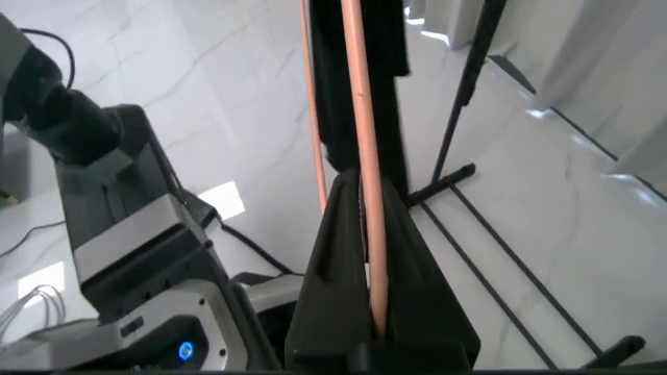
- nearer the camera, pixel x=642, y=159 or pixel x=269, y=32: pixel x=642, y=159
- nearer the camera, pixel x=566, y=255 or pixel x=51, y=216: pixel x=566, y=255
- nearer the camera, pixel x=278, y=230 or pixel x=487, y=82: pixel x=278, y=230
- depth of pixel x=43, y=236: 1.29 m
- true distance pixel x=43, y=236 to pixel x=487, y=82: 2.02 m
